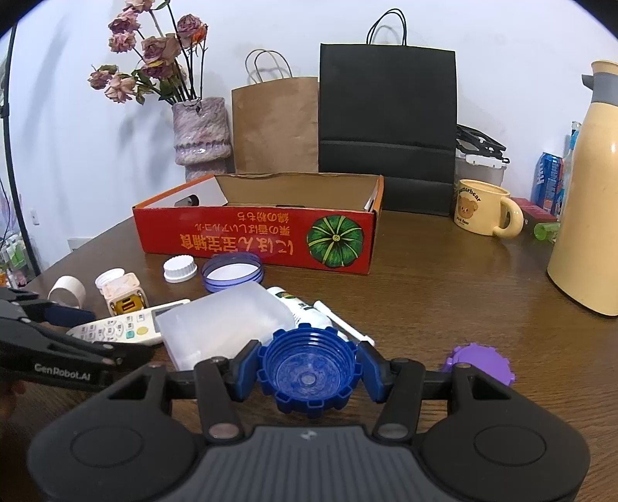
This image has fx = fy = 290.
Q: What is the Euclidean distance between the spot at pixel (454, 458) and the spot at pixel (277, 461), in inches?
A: The distance separating the spot at pixel (454, 458) and the spot at pixel (277, 461) is roughly 1.4 in.
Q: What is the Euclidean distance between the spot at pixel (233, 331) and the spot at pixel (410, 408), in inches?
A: The distance separating the spot at pixel (233, 331) and the spot at pixel (410, 408) is roughly 5.1 in.
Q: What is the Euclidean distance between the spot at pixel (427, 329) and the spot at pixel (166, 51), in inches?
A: The distance separating the spot at pixel (427, 329) and the spot at pixel (166, 51) is roughly 24.4 in.
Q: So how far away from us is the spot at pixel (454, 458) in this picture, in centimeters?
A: Along the camera's viewing axis, the spot at pixel (454, 458) is 4.3 cm out.
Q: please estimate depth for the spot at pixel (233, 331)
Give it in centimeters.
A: The distance between the lens and the spot at pixel (233, 331) is 17.2 cm.
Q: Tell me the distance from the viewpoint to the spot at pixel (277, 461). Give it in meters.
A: The distance between the lens and the spot at pixel (277, 461) is 0.047 m.
